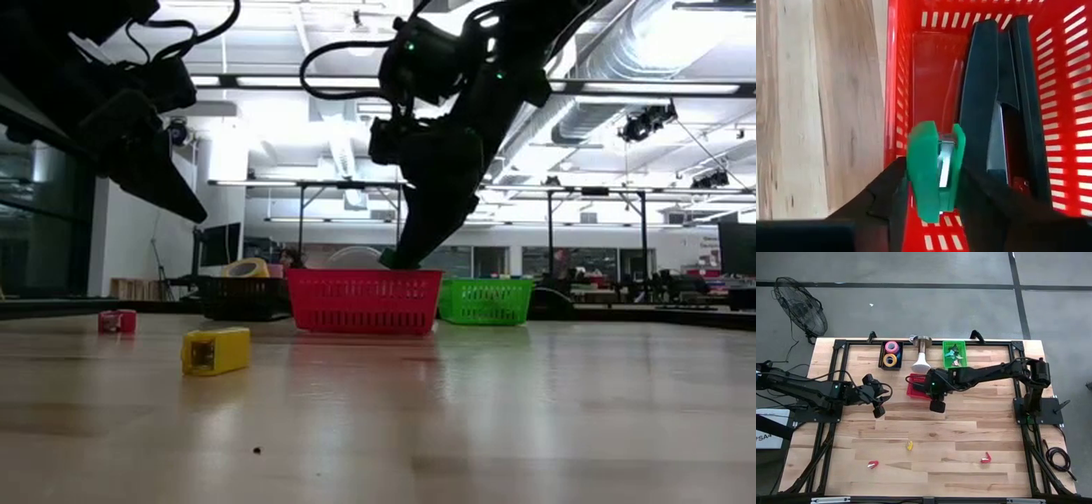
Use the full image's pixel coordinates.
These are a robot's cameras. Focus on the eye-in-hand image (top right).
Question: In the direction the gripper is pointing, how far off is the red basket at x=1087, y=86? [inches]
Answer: 1.1 in

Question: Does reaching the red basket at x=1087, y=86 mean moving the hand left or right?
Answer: right

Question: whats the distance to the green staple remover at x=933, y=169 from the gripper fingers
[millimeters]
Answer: 24 mm

